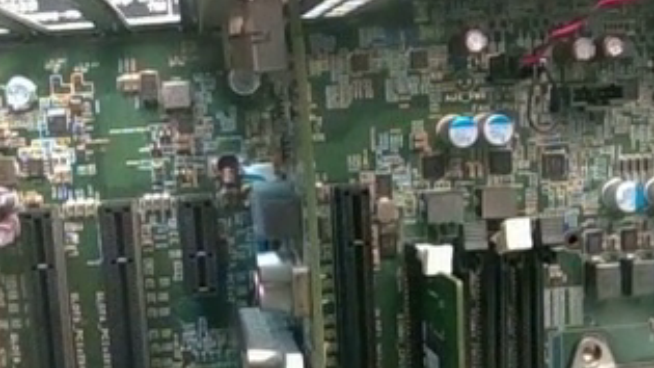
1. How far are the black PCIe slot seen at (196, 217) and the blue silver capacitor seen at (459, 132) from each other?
Around 7.2 centimetres.
